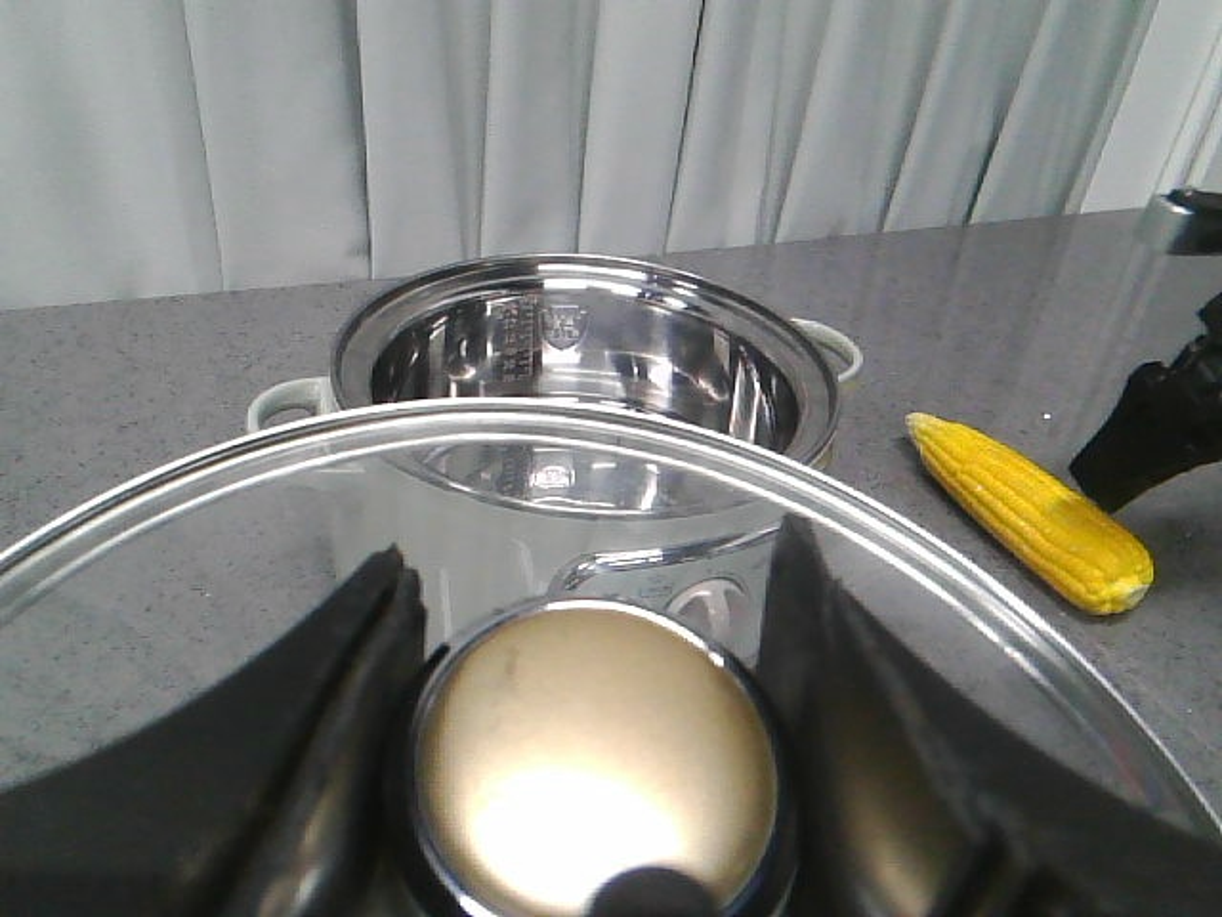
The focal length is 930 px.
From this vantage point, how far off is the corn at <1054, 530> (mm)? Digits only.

522

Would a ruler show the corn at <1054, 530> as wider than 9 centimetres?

No.

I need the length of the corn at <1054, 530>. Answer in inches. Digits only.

7.3

